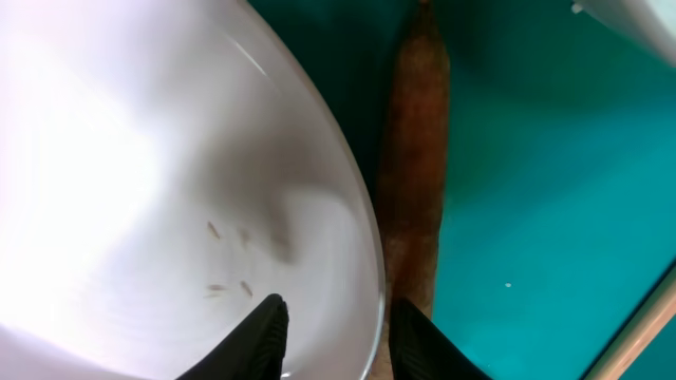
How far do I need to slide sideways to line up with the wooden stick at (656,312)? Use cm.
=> Looks like 11 cm to the right.
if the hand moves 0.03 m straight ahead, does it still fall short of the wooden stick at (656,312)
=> nope
